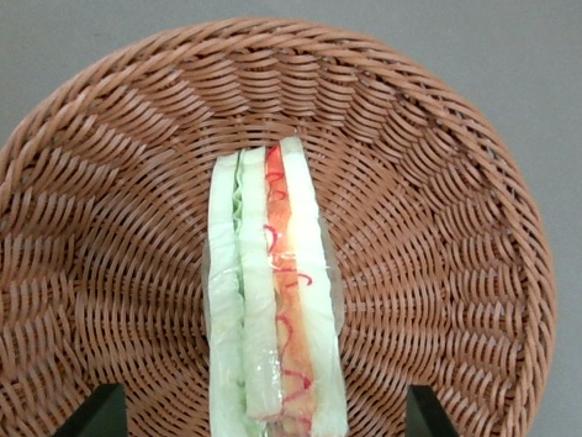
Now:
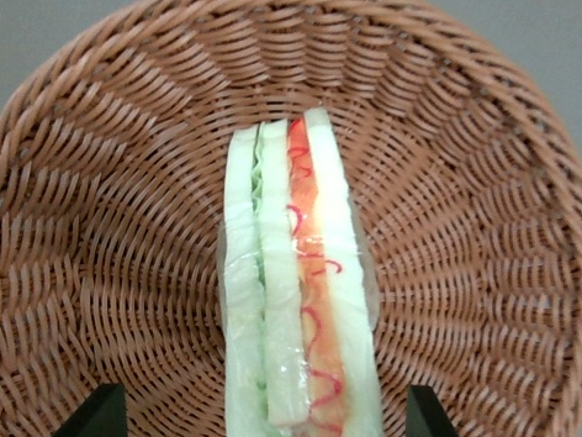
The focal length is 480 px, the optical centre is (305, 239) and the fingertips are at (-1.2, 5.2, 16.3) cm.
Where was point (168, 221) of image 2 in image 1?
[157, 239]
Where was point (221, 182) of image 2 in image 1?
[205, 203]
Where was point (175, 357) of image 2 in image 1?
[164, 365]
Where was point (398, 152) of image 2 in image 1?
[367, 175]
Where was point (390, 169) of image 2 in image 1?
[359, 190]
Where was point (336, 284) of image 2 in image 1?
[306, 295]
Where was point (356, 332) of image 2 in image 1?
[324, 336]
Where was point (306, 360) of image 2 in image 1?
[279, 361]
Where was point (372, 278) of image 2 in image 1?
[340, 289]
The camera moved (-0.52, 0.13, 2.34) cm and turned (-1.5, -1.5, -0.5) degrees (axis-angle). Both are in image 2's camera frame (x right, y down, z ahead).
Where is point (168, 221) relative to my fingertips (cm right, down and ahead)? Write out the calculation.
Match in image 1: (157, 239)
Lens distortion: small
With the camera's turn undone = (157, 239) rotated by (1.5, 1.5, 0.5) degrees = (171, 225)
Parallax in y = 225 − 221 = 4 px, too small to triangulate
Depth ≈ 24.3 cm
Right of the camera = (x − centre x) × depth ÷ focal length = (168 − 305) × 24.3 ÷ 480 = -6.9 cm
Down from the camera = (y − centre y) × depth ÷ focal length = (221 − 239) × 24.3 ÷ 480 = -0.9 cm
Offset = (right, down, depth) − fingertips = (-6.9, -0.9, 24.3) − (-1.2, 5.2, 16.3) = (-5.7, -6.1, 8.0) cm
Between the fingers? no
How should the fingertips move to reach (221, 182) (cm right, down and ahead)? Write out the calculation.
Match in image 1: (205, 203)
Lens distortion: small
With the camera's turn undone = (205, 203) rotated by (1.5, 1.5, 0.5) degrees = (218, 190)
Parallax in y = 190 − 182 = 8 px, too small to triangulate
Depth ≈ 23.9 cm
Right of the camera = (x − centre x) × depth ÷ focal length = (221 − 305) × 23.9 ÷ 480 = -4.2 cm
Down from the camera = (y − centre y) × depth ÷ focal length = (182 − 239) × 23.9 ÷ 480 = -2.8 cm
Offset = (right, down, depth) − fingertips = (-4.2, -2.8, 23.9) − (-1.2, 5.2, 16.3) = (-3.0, -8.0, 7.6) cm
Between the fingers? no
